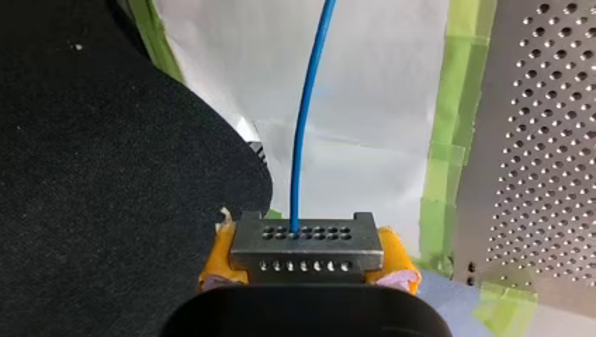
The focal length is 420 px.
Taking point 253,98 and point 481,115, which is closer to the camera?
point 481,115

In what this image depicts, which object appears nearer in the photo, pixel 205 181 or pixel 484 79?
pixel 484 79

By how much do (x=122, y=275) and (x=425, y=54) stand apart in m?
0.431

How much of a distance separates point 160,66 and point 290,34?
23.7cm

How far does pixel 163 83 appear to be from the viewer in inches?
24.68

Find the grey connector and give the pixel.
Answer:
(307,238)

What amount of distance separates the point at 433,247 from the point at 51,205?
49.6 centimetres

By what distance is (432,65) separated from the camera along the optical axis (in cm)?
44.0

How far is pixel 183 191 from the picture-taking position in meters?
0.586

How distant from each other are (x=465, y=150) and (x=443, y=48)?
4.88 inches

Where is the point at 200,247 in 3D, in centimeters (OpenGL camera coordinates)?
(-13.9, -9.5, -59.2)

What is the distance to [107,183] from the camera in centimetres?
52.9

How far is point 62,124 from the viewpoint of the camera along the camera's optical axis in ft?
1.711

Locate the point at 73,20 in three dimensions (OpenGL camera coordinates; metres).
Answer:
(-0.295, 0.209, -0.555)

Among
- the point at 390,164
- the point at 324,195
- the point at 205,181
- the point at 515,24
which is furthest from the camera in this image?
the point at 324,195

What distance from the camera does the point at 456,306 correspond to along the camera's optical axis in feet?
2.207

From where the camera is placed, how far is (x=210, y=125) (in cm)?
63.9

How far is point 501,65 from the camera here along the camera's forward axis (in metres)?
0.407
